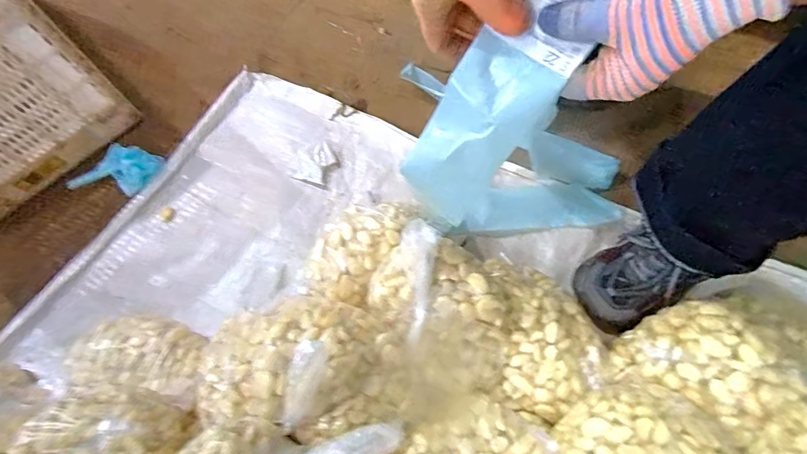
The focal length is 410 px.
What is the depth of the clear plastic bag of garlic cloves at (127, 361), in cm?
54.6
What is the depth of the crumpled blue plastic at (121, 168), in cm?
68.0
